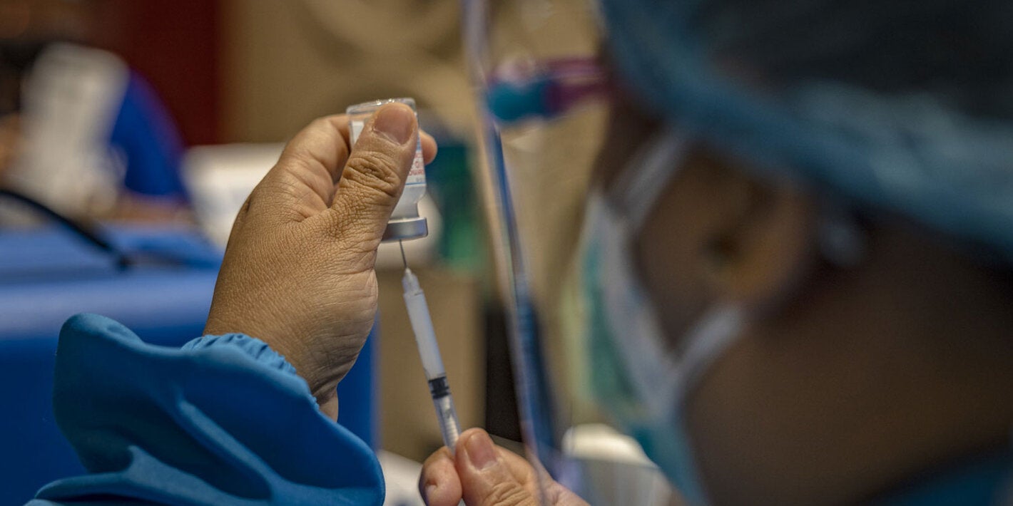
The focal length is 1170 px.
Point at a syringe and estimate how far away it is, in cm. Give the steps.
Position in the image: (431, 356)
Opposite edges: (398, 241), (453, 452)
Apparent size = sqrt((453 - 398)^2 + (452 - 241)^2) = 218 px
True size: about 8.0 cm
Depth = focal length * true size / apparent size = 1170 * 8.0 / 218 = 42.9 cm
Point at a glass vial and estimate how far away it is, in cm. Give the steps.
Position in the image: (412, 184)
Opposite edges: (372, 101), (417, 238)
Apparent size = sqrt((417 - 372)^2 + (238 - 101)^2) = 144 px
True size: about 5.0 cm
Depth = focal length * true size / apparent size = 1170 * 5.0 / 144 = 40.6 cm
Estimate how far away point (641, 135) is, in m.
0.324
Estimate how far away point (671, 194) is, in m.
0.317
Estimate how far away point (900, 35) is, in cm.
27.6
